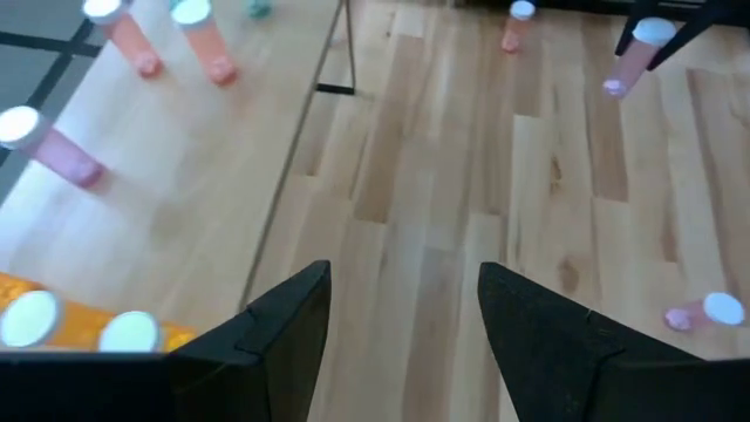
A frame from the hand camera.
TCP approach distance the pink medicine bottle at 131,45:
0.231 meters
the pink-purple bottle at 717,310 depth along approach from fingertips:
0.176 meters
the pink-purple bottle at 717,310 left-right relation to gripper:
Right
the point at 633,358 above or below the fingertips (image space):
Below
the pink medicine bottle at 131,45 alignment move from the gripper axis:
Left: 0.208 meters, then up: 0.080 meters
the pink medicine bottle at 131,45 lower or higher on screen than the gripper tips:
Higher
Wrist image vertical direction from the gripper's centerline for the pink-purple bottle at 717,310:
Down
